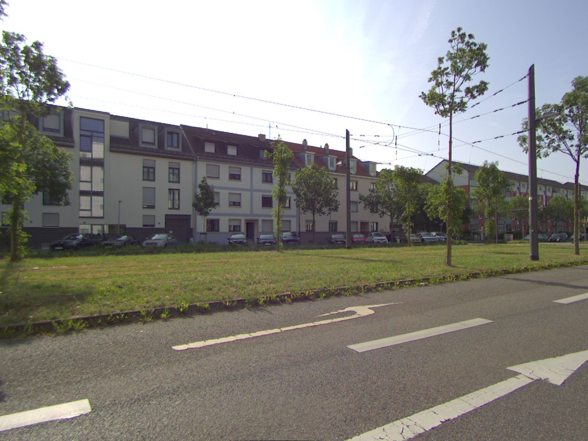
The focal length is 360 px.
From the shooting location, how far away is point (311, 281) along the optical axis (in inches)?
329

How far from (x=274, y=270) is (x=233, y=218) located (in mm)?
33751

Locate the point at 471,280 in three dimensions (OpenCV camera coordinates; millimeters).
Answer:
(5005, 1624, 10395)

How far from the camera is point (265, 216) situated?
46076 millimetres

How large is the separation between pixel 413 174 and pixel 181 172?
2434cm

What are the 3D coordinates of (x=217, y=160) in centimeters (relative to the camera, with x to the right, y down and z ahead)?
(-906, -680, 4220)

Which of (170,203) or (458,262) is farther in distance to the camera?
(170,203)

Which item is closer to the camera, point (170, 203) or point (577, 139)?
point (577, 139)

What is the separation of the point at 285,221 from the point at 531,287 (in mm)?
39412

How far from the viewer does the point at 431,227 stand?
7232 cm

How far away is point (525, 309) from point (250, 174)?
131 feet

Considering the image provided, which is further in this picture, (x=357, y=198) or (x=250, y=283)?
(x=357, y=198)

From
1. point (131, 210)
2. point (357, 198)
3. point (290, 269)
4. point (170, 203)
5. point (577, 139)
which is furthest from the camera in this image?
point (357, 198)

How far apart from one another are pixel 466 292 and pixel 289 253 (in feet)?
38.1

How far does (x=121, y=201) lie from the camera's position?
35860 mm

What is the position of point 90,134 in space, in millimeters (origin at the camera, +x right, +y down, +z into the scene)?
(-19802, -8058, 34525)

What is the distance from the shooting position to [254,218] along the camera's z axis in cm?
4533

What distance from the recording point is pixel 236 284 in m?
7.76

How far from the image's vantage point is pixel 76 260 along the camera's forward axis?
45.2 feet

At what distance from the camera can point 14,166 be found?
5.74 meters

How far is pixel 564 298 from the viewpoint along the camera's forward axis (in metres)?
7.91

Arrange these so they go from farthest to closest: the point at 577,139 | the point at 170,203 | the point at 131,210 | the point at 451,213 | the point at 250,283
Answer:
the point at 170,203 → the point at 131,210 → the point at 577,139 → the point at 451,213 → the point at 250,283

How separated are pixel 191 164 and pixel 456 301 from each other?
3692 cm
